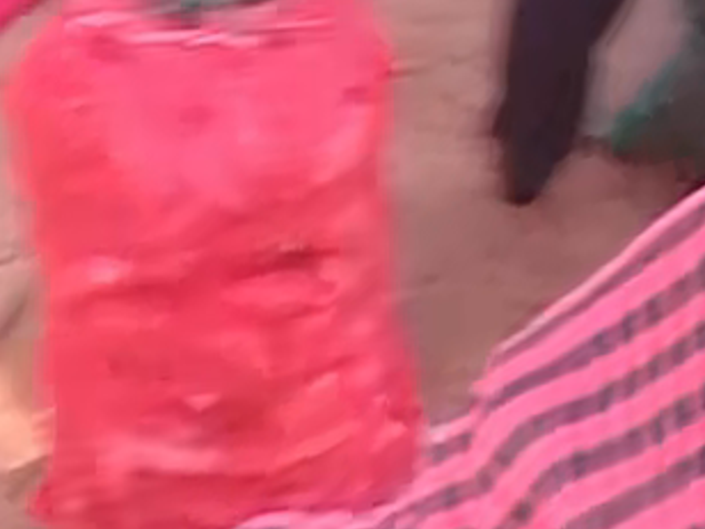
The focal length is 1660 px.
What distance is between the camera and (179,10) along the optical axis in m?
1.432

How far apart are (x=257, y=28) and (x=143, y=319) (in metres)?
0.278

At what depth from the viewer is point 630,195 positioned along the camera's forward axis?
2.296 meters

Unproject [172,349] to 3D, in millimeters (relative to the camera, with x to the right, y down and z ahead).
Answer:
(-162, 76, 1518)

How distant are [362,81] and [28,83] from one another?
288mm

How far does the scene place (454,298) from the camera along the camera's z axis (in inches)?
82.95

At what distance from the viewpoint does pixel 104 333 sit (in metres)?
1.524

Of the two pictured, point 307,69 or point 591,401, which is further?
point 307,69

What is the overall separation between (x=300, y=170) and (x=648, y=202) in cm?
99.1

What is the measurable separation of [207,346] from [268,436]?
0.145 metres

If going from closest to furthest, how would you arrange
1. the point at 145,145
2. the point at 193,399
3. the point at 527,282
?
the point at 145,145 → the point at 193,399 → the point at 527,282

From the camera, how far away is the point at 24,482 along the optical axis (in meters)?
1.846

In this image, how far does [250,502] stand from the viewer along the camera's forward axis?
5.493 ft

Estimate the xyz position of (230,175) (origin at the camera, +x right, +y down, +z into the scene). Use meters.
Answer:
(-0.104, -0.076, 1.410)

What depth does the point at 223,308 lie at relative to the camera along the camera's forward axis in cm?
148.0

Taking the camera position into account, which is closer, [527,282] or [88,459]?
[88,459]

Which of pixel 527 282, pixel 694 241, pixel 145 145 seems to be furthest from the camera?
pixel 527 282

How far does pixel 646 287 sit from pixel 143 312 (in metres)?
1.139

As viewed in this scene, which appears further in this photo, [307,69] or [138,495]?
[138,495]

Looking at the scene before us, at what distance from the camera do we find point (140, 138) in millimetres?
1415

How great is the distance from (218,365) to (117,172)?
0.216 m

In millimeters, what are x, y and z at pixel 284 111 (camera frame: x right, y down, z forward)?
(-58, -131, 1414)

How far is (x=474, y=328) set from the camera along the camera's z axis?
2111 mm
